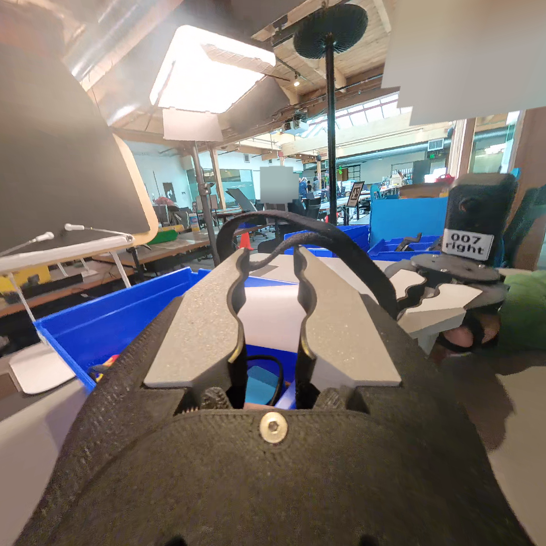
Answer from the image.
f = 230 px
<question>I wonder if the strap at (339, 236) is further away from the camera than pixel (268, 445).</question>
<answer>yes</answer>
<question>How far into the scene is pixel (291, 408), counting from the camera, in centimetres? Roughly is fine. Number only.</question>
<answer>18</answer>
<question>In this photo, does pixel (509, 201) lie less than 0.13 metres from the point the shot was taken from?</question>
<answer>no</answer>
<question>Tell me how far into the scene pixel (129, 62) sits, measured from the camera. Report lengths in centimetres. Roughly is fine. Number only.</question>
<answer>302</answer>
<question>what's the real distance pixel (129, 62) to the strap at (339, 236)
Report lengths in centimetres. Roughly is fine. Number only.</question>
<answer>443</answer>
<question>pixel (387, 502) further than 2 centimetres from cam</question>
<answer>yes</answer>
